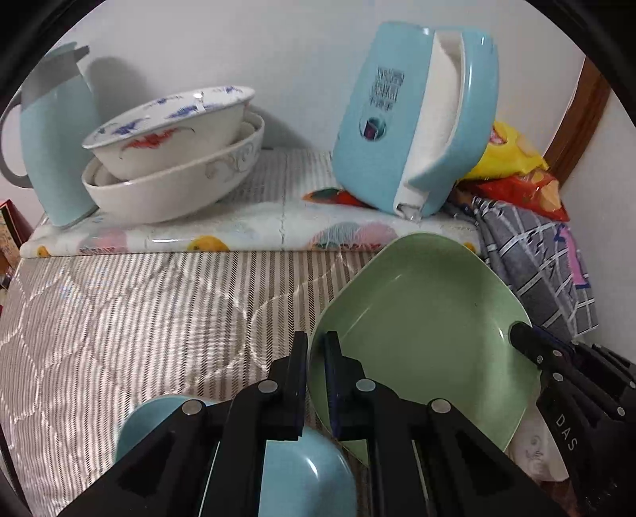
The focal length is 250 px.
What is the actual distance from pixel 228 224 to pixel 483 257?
253 mm

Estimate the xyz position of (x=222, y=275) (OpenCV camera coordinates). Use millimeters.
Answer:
(-76, -2, 191)

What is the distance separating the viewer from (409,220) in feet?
0.695

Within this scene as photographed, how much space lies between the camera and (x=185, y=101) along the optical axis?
215 millimetres

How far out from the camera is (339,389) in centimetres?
7.7

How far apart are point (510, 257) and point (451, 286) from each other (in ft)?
0.330

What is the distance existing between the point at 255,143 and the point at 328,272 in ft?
0.423

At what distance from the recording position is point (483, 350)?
135 mm

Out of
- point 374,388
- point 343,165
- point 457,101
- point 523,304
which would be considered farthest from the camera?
point 343,165

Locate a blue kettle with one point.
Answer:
[397, 119]

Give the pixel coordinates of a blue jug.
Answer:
(55, 139)

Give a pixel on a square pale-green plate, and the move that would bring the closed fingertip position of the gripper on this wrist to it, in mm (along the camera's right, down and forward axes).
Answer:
[417,318], offset (65, -9, 12)

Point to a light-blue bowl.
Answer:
(301, 469)

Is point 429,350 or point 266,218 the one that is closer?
point 429,350

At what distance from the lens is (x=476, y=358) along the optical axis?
0.442 ft

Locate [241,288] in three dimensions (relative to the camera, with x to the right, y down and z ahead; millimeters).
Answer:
(-57, 9, 188)

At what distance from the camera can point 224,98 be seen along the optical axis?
0.213 metres

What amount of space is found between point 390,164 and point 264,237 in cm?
13.0

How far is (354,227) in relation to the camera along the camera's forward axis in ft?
0.654

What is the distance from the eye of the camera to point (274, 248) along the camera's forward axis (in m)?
0.198

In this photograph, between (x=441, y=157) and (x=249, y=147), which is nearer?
(x=441, y=157)
